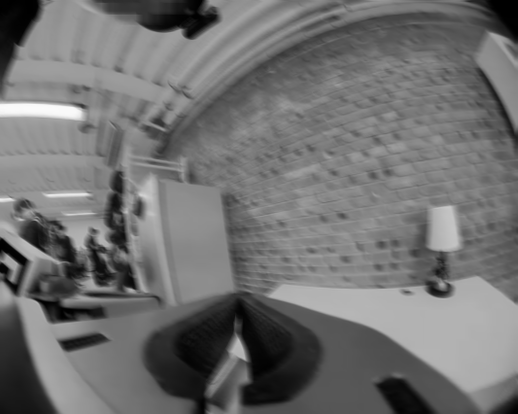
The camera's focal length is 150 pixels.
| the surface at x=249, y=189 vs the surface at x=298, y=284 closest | surface at x=298, y=284 |
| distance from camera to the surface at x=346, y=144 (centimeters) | 73.1 |
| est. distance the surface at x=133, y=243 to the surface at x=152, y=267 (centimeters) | 40.4 |
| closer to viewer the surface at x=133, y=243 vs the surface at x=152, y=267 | surface at x=152, y=267 |
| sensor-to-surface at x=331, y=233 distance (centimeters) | 77.7 |
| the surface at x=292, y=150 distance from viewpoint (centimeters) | 89.9 |
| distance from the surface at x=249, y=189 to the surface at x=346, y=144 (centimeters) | 68.3 |
